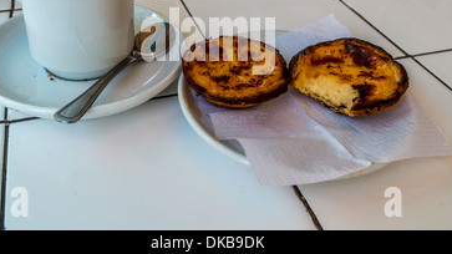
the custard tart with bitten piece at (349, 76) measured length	7.4cm.
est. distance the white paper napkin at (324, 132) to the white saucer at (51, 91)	17.0cm.
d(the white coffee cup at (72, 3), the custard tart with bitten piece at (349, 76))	17.3cm.
